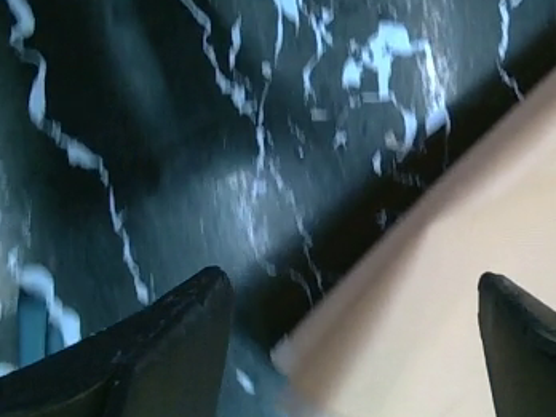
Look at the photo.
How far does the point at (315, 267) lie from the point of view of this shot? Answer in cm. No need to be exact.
That's 20cm.
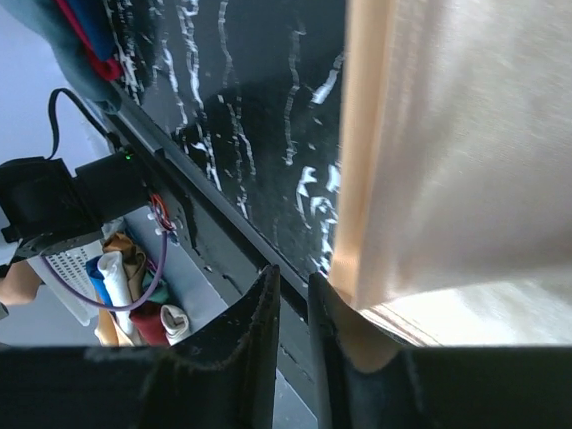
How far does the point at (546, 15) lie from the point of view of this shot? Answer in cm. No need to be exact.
That's 8cm.
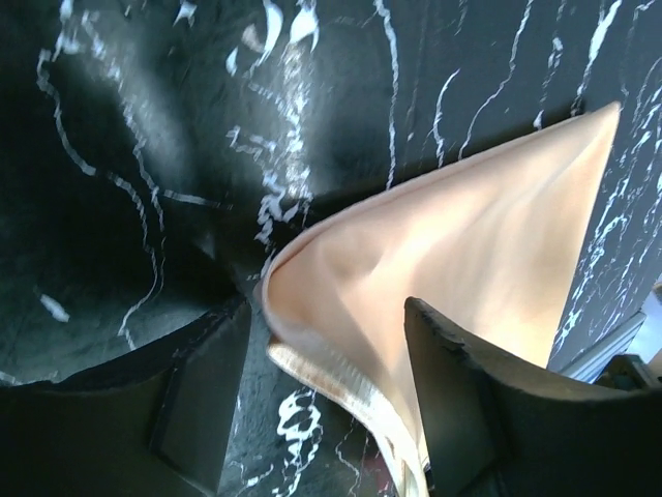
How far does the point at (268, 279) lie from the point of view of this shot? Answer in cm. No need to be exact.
That's 15cm.
